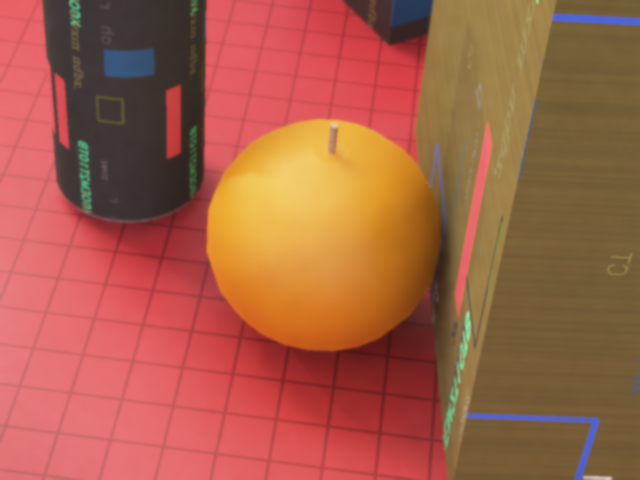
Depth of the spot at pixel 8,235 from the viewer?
484 millimetres

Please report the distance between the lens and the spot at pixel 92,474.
413 millimetres

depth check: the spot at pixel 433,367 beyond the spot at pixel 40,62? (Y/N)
N

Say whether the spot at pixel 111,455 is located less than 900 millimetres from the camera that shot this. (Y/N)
Y

